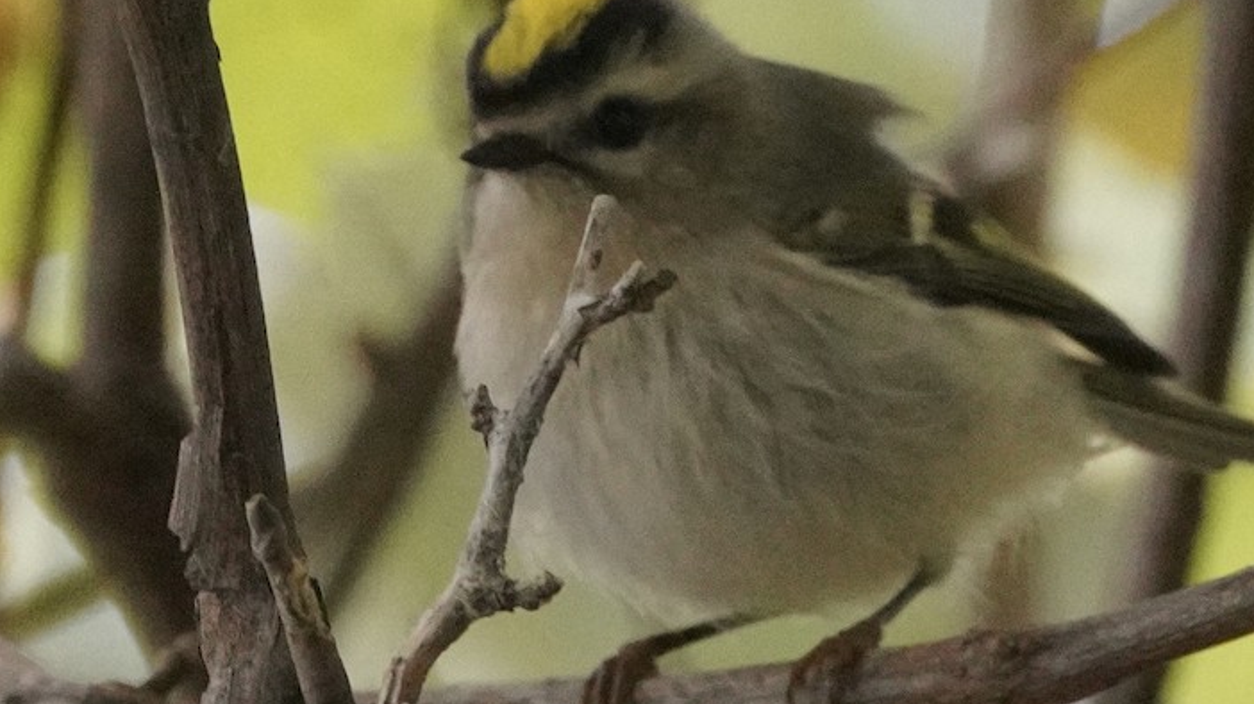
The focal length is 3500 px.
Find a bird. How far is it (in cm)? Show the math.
Location: (770, 338)
Opposite edges: (468, 86), (1003, 531)
Apparent span = √((1003 - 468)² + (531 - 86)²) = 696 px
Real span ≈ 7.3 cm
Distance = focal length · real span / apparent span = 3500 · 7.3 / 696 = 36.7 cm
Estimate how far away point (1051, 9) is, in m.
0.416
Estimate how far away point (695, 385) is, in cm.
35.4
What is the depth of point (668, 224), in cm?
37.6
